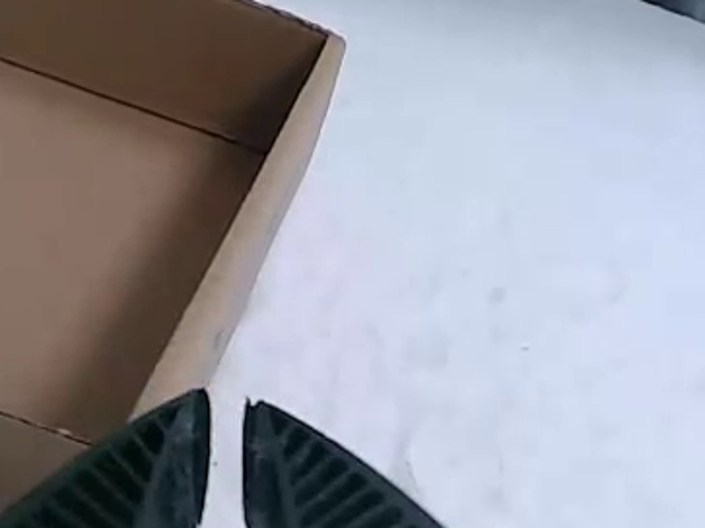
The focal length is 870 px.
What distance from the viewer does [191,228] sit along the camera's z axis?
0.896 ft

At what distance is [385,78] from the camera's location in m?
0.353

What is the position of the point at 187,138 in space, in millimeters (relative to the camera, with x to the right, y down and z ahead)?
(-57, -43, 299)

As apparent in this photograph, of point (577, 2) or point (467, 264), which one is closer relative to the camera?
point (467, 264)

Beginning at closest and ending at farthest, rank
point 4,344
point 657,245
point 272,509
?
point 272,509, point 4,344, point 657,245

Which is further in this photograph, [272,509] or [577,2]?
[577,2]

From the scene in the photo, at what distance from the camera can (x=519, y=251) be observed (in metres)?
0.298

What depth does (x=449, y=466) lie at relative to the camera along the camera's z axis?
23.3 centimetres

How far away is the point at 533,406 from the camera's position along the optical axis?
25.5 centimetres

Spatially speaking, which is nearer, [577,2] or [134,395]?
[134,395]

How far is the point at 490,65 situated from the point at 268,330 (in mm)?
180

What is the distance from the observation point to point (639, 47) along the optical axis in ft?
1.346

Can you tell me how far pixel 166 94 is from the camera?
294 millimetres

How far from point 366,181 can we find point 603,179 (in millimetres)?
93

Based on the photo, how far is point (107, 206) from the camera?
0.886ft

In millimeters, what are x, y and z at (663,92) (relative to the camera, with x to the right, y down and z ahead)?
(129, -72, 387)

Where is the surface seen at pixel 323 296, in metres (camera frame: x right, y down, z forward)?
(-0.009, 0.010, 0.264)

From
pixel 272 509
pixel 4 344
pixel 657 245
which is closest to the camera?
pixel 272 509

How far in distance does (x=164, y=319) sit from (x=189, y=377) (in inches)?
2.66

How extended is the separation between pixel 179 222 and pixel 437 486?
11.4cm

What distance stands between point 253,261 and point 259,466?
10.8 cm

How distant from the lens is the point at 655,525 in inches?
9.31

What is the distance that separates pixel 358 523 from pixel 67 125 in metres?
0.222
